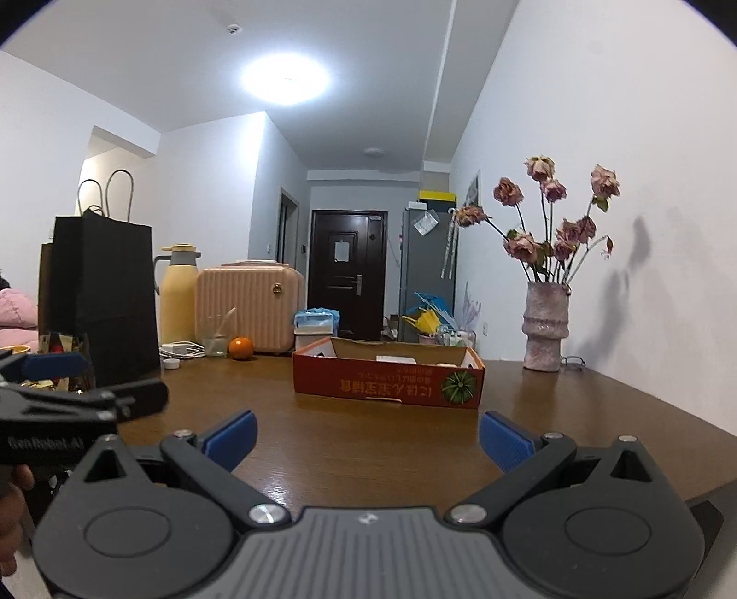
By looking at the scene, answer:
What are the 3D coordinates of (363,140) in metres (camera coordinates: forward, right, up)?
(3.536, -0.085, 2.235)

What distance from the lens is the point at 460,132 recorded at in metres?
2.846

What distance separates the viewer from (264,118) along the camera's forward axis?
2778mm

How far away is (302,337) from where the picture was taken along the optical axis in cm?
86.4

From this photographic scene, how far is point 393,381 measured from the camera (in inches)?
21.60

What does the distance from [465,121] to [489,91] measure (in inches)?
30.99

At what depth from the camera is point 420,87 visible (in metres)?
2.317

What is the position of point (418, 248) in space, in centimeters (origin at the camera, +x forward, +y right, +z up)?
(329.5, 46.8, 83.6)

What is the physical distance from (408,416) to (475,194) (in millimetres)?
2383

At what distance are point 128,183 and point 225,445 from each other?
424.3cm

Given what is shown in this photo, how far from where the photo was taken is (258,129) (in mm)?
2788

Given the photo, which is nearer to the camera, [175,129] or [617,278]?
[617,278]

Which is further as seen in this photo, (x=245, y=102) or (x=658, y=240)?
(x=245, y=102)

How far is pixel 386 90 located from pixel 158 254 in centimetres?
267.9

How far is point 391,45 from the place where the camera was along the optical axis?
1.764m

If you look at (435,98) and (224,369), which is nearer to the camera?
(224,369)

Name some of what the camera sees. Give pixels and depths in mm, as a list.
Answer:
- yellow thermos [177, 295]: 859 mm

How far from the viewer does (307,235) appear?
193.65 inches
